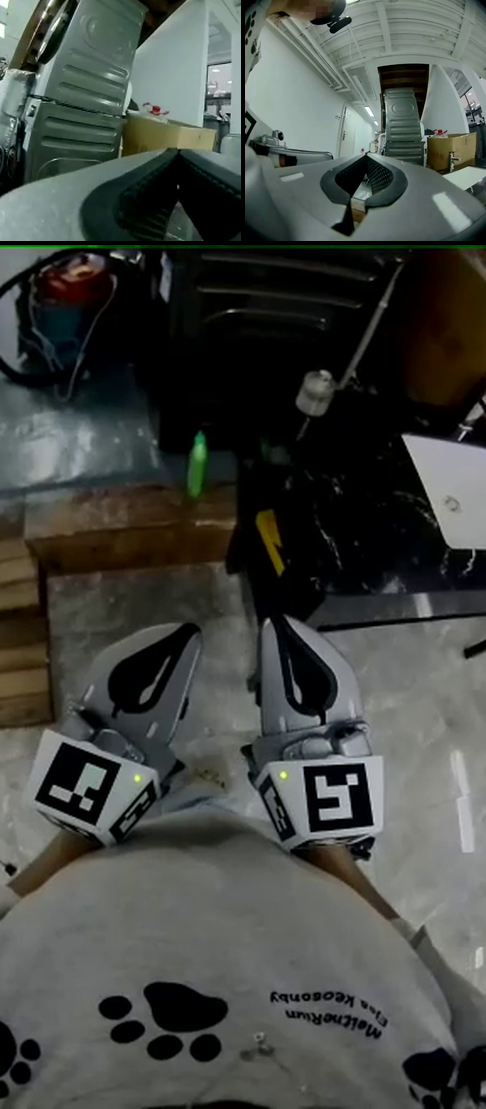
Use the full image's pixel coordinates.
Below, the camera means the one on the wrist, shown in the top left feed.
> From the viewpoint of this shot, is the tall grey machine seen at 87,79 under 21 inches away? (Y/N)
N.
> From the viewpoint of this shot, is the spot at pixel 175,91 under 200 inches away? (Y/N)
Y.
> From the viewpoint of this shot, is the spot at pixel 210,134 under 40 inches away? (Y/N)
N.
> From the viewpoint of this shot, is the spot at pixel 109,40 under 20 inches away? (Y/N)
N.
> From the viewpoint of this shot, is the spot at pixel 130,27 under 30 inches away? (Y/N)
N.
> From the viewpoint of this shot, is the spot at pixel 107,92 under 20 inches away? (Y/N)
N.
